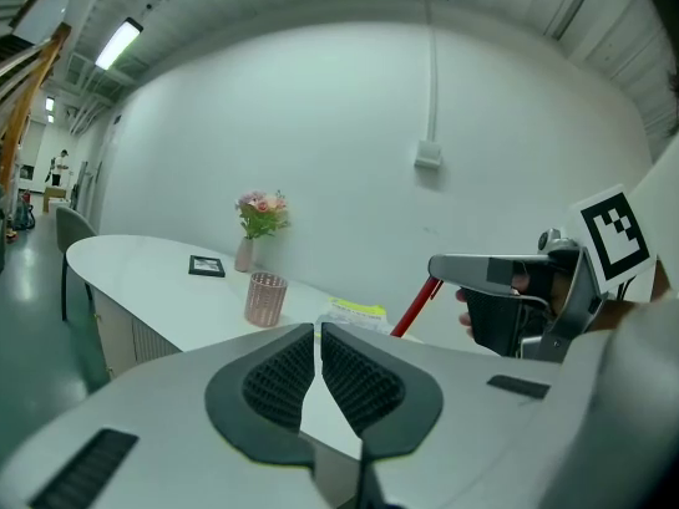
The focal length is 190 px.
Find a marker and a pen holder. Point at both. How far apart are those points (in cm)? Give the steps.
Marker: at (415, 308), depth ≈ 17.1 cm
Pen holder: at (264, 300), depth ≈ 37.7 cm
Gap in the image plane ≈ 22.1 cm
Depth gap = 37.7 − 17.1 = 20.6 cm
Total distance = √(gap in the image plane² + depth gap²) = √(22.1² + 20.6²) = 30.2 cm
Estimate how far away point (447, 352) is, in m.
0.064
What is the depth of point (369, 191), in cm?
69.0
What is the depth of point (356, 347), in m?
0.076
